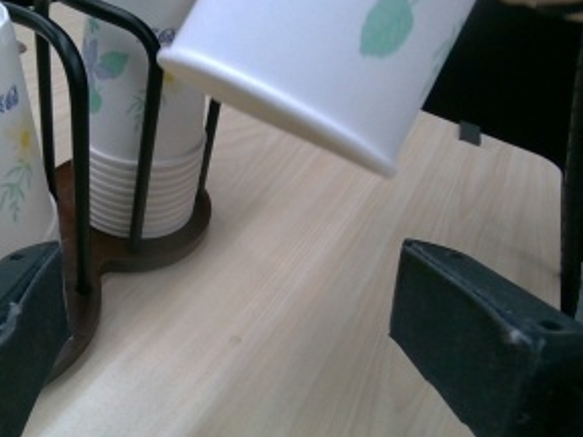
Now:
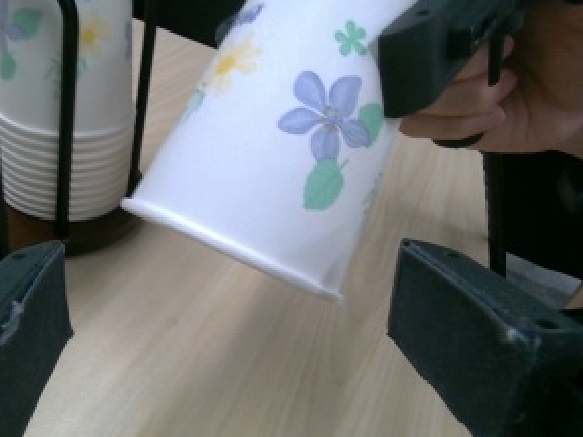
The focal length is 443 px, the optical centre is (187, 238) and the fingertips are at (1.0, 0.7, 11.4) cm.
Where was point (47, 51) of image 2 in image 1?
[131, 90]
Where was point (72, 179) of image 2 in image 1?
[147, 203]
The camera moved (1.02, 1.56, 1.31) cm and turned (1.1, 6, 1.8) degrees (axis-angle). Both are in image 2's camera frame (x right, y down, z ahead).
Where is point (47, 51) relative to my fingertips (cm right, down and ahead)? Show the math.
Match in image 1: (131, 90)
Lens distortion: small
Corrected for the turn = (131, 90) rotated by (-1.1, -6, -1.8) degrees = (79, 99)
Shift in y = 99 − 51 = 48 px
Pixels from centre = 99 − 238 = -139 px
Depth = (focal length × move down − pixels from centre × move ahead) / shift = (443 × 1.56 − (-139) × 1.31) / 48 = (691.08 − (-182.09)) / 48 = 873.17 / 48 = 18.2 cm
Right of the camera = (x − centre x) × depth / focal length = (47 − 187) × 18.2 / 443 = -5.8 cm
Down from the camera = (y − centre y) × depth / focal length = (51 − 238) × 18.2 / 443 = -7.7 cm
From the fingertips = (right, down, depth) − fingertips = (-5.8, -7.7, 18.2) − (1.0, 0.7, 11.4) = (-6.8, -8.4, 6.8) cm
Between the fingers? no
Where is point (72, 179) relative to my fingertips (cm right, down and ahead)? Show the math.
Match in image 1: (147, 203)
Lens distortion: small
Corrected for the turn = (147, 203) rotated by (-1.1, -6, -1.8) degrees = (99, 213)
Shift in y = 213 − 179 = 34 px
Pixels from centre = 213 − 238 = -25 px
Depth = (focal length × move down − pixels from centre × move ahead) / shift = (443 × 1.56 − (-25) × 1.31) / 34 = (691.08 − (-32.75)) / 34 = 723.83 / 34 = 21.3 cm
Right of the camera = (x − centre x) × depth / focal length = (72 − 187) × 21.3 / 443 = -5.5 cm
Down from the camera = (y − centre y) × depth / focal length = (179 − 238) × 21.3 / 443 = -2.8 cm
From the fingertips = (right, down, depth) − fingertips = (-5.5, -2.8, 21.3) − (1.0, 0.7, 11.4) = (-6.5, -3.5, 9.9) cm
Between the fingers? no
